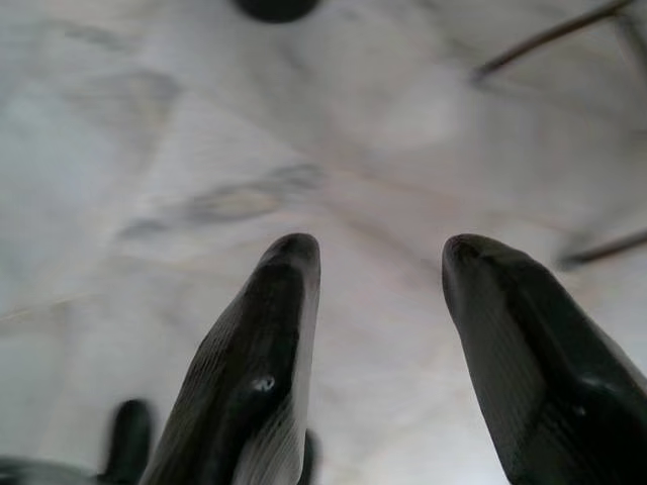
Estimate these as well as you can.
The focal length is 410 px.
Depth estimate for point (x=605, y=149), please. (Unit: cm)
=> 83.7
In terms of depth, which comes first from the camera: point (x=204, y=158) or point (x=357, y=456)?
=> point (x=357, y=456)
Let me know the depth of point (x=578, y=116). (Unit: cm)
=> 85.0
Which lies at a shorter distance from the camera: point (x=361, y=471) or point (x=459, y=247)?
=> point (x=459, y=247)
Compute the norm of the vector from point (x=605, y=149) to point (x=468, y=46). (Unit: cm)
=> 35.5
Estimate depth: point (x=468, y=46). (Unit: cm)
=> 88.0
